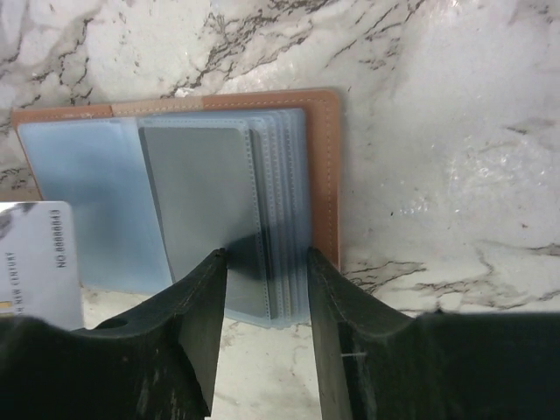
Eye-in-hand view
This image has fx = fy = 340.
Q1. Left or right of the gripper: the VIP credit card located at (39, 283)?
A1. Left.

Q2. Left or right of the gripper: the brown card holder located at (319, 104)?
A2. Right.

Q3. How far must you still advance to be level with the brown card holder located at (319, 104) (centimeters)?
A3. 3.6 centimeters.

